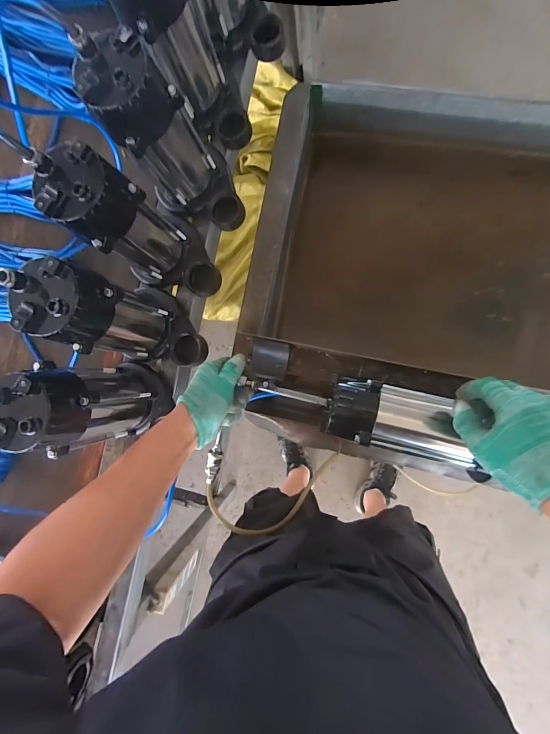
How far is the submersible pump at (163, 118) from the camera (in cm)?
46.3
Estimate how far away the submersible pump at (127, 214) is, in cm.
46.6
